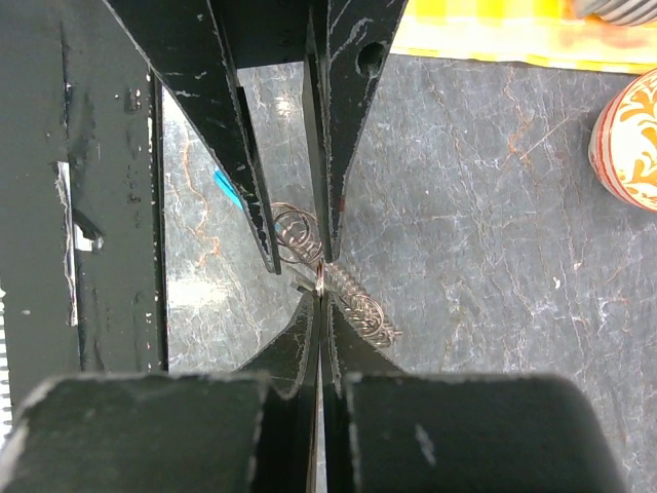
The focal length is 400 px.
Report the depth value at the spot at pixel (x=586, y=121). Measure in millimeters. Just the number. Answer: 363
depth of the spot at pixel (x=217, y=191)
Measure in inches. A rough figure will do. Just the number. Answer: 13
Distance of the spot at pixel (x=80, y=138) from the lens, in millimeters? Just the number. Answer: 302
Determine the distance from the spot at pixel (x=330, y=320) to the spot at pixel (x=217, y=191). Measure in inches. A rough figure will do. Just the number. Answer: 9
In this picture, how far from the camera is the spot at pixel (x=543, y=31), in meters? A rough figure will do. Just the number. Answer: 0.34
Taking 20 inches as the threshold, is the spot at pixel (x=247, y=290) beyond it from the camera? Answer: Nope
